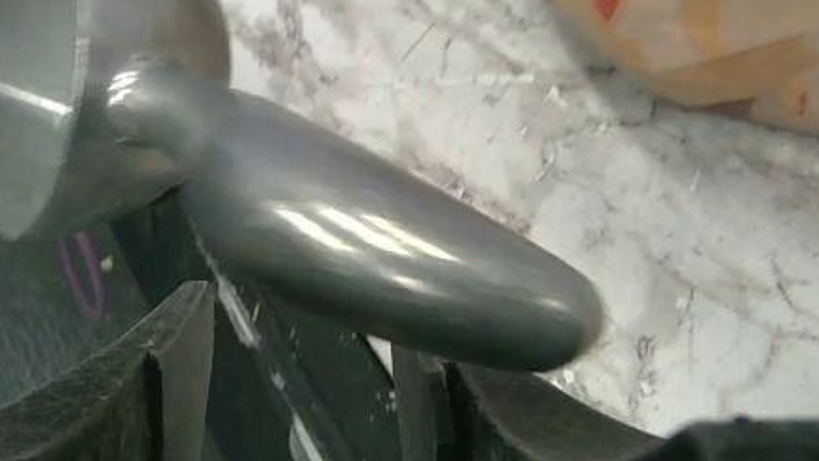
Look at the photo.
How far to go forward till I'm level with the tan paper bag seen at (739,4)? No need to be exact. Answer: 13 cm
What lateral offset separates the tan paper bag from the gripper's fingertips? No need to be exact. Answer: 15 cm right
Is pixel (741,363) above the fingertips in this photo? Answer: no
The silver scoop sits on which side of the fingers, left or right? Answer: left
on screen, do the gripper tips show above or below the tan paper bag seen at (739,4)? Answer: below
